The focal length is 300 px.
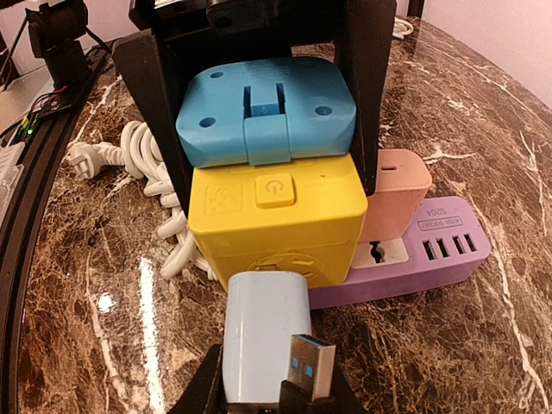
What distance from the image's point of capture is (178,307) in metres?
0.164

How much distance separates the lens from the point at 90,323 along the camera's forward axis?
15.6cm

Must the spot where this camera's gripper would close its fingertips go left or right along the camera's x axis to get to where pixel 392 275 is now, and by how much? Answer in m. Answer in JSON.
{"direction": "right", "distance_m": 0.063}

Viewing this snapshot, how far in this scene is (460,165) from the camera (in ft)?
0.757

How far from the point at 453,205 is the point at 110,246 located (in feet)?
0.775

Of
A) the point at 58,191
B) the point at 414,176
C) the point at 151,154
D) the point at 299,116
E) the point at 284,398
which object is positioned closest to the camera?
the point at 284,398

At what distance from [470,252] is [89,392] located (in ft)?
0.782

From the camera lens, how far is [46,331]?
0.489ft

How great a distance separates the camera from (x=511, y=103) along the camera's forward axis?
0.312 meters

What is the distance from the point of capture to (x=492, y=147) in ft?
0.812

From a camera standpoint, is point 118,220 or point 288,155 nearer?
point 288,155

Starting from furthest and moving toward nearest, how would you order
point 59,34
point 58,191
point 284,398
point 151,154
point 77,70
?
1. point 77,70
2. point 59,34
3. point 58,191
4. point 151,154
5. point 284,398

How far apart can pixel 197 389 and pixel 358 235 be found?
70 millimetres

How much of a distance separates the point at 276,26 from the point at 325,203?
0.079 m

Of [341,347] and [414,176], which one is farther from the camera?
[341,347]

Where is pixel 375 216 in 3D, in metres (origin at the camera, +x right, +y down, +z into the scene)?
(0.051, 0.004, 0.134)

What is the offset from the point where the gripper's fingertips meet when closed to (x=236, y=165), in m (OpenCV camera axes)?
(-0.011, -0.067, 0.009)

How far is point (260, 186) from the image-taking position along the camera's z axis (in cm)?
9.4

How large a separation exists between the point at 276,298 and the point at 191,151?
5.7 cm

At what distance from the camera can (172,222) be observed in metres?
0.185

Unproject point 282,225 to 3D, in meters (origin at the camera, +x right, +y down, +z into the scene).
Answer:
(0.004, 0.005, 0.090)

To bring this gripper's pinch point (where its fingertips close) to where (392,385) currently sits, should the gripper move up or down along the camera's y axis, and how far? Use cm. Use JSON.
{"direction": "down", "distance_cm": 4.4}

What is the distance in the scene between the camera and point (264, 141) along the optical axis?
0.311ft

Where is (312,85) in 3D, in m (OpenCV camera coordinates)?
(0.017, -0.045, 0.102)

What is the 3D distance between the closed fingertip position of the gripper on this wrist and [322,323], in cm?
7.0

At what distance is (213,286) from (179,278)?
23mm

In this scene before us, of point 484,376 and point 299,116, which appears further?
point 484,376
